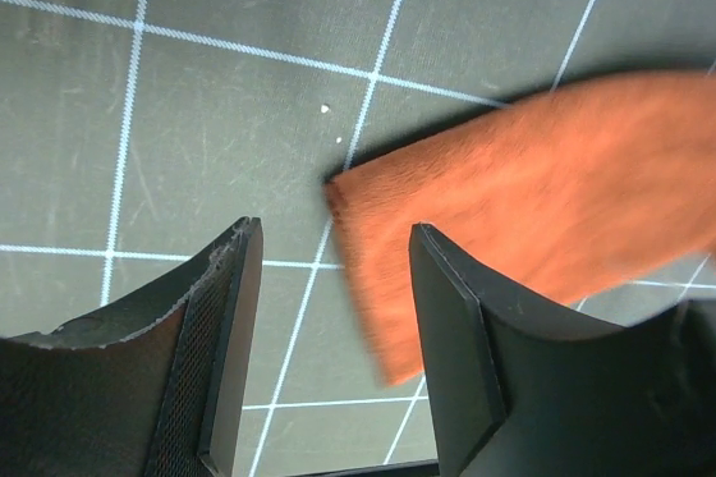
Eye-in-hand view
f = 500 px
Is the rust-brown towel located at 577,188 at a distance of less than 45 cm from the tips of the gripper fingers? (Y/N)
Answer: Y
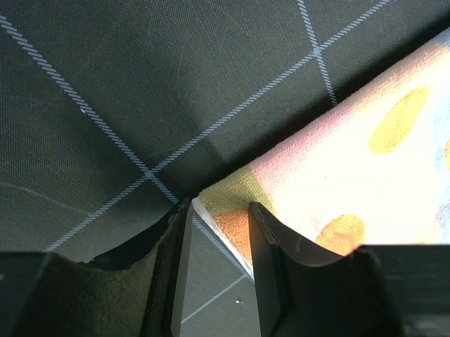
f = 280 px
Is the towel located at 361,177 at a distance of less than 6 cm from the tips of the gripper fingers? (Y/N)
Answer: N
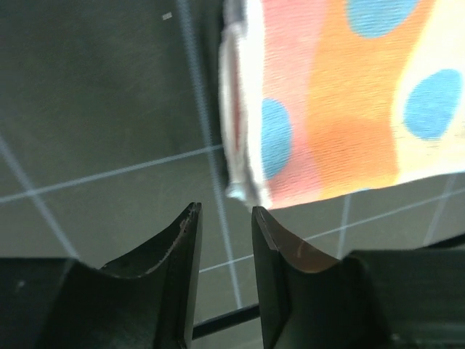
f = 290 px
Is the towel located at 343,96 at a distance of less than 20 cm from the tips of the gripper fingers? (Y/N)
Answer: Y
